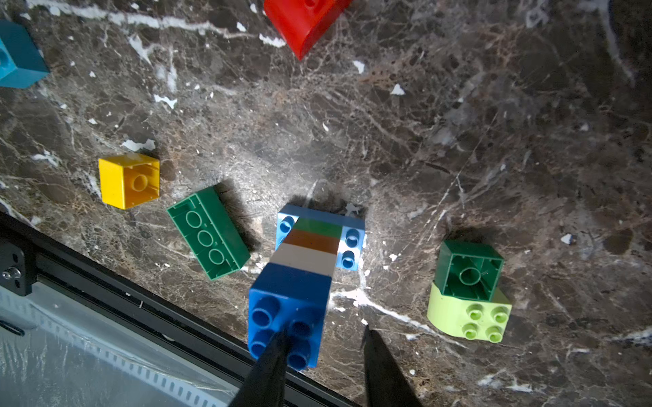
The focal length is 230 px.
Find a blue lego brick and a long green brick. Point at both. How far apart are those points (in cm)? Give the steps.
Blue lego brick: at (288, 293), depth ≈ 9.2 cm
Long green brick: at (306, 224), depth ≈ 15.2 cm
Offset across the image ≈ 2.2 cm
Depth offset = 15.2 - 9.2 = 6.0 cm
Straight-line distance = √(offset across the image² + depth offset²) = √(2.2² + 6.0²) = 6.4 cm
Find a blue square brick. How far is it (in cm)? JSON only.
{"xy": [349, 250], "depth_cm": 16.3}
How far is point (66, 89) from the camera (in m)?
0.18
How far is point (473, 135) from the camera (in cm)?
14.6
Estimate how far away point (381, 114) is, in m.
0.15
